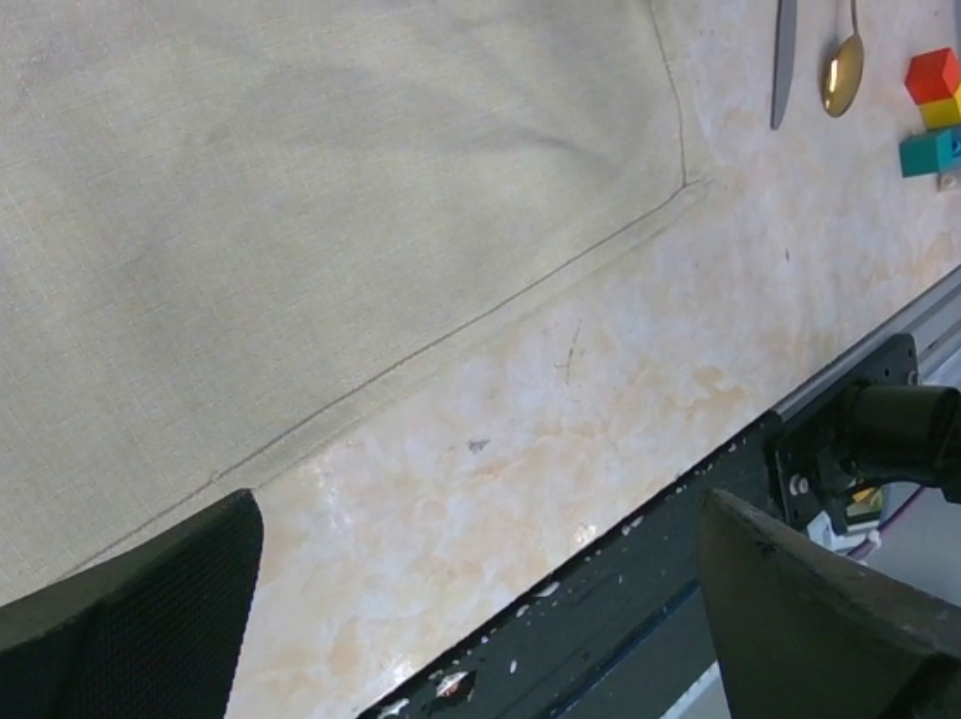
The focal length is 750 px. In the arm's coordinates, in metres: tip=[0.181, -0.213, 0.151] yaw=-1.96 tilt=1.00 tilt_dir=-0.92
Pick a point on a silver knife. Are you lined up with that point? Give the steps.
Silver knife: pixel (784, 76)
Going straight down, the gripper lands at: (233, 451)
Gap right in the image ≈ 0.329 m
Gap up in the image ≈ 0.203 m
Image right, in the arm's axes = (cos(yaw), sin(yaw)) = (cos(-1.96), sin(-1.96)) = (-0.379, -0.925)
Image up, in the arm's axes = (-sin(yaw), cos(yaw)) = (0.925, -0.379)
Move = gap right × image right + gap up × image up = 0.329 × (-0.379, -0.925) + 0.203 × (0.925, -0.379) = (0.063, -0.381) m
Goal = tip + move = (0.181, -0.213) + (0.063, -0.381) = (0.244, -0.594) m
Length of the move = √(0.063² + (-0.381)²) = 0.386 m
Lined up (within 0.02 m)? 0.386 ≥ 0.02, so no
